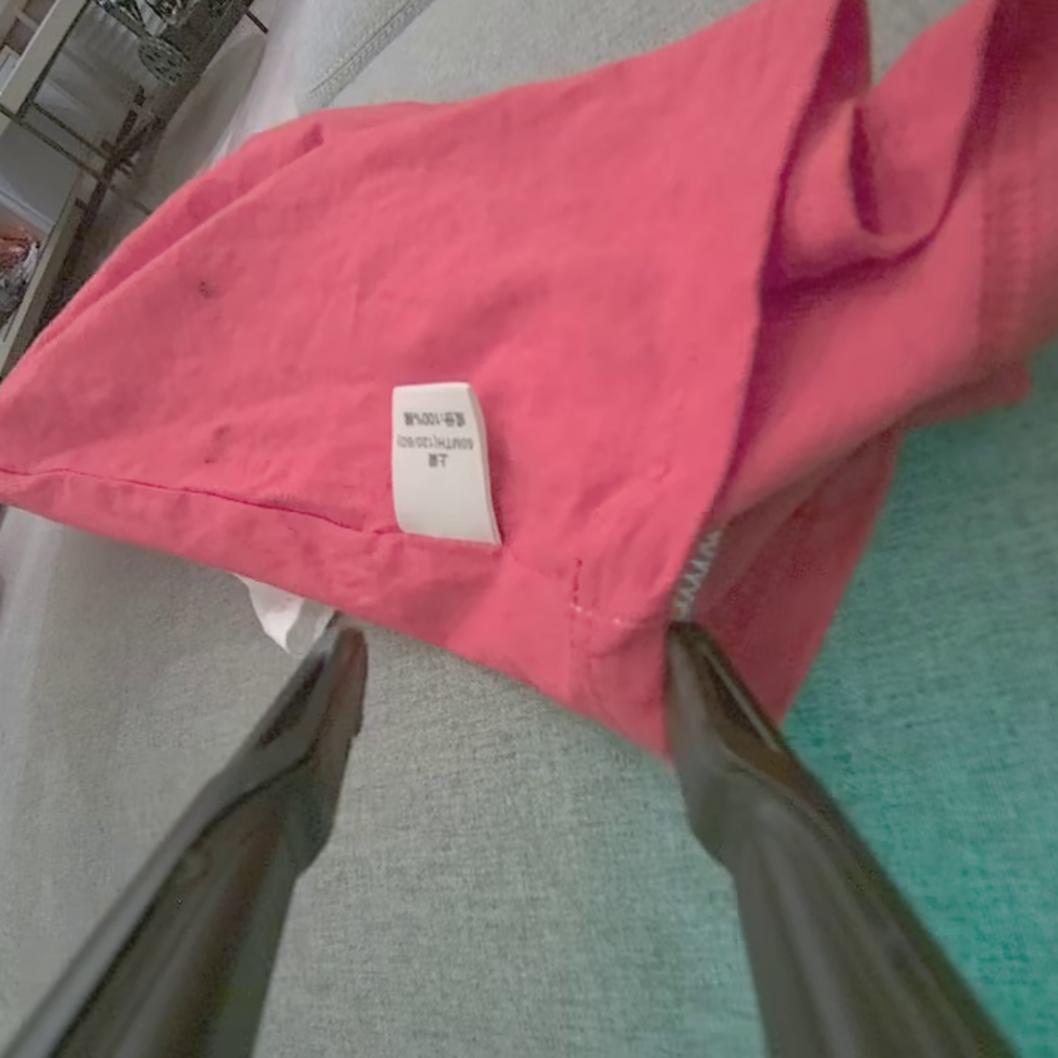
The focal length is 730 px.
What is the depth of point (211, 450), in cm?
19.9
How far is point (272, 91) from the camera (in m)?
1.90
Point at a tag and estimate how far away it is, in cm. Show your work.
Position in the image: (444, 491)
Edge pixels: (428, 384), (449, 539)
Size in pixels = √((449 - 428)² + (539 - 384)²) = 156 px
Real size ≈ 3.2 cm
Depth = focal length · real size / size in pixels = 730 · 3.2 / 156 = 15.0 cm
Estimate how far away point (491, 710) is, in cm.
16.0
